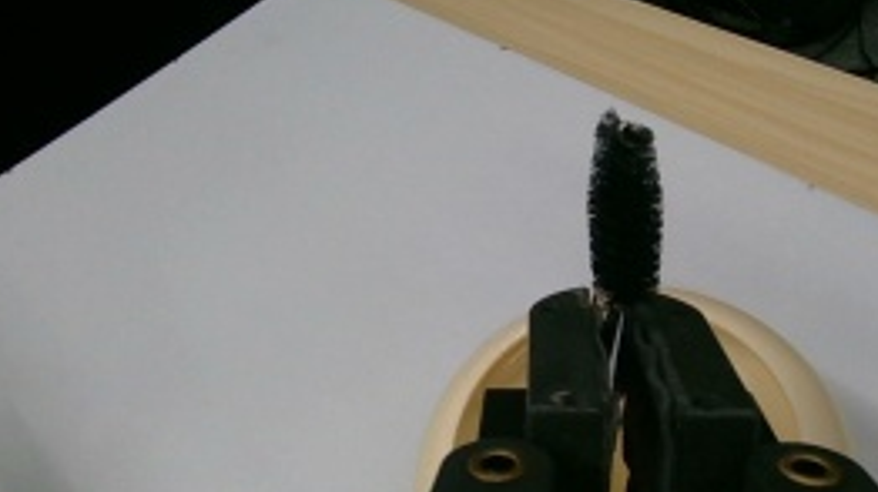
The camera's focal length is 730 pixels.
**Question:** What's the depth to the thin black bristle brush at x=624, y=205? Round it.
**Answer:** 0.10m

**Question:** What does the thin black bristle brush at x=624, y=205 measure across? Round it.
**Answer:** 0.01m

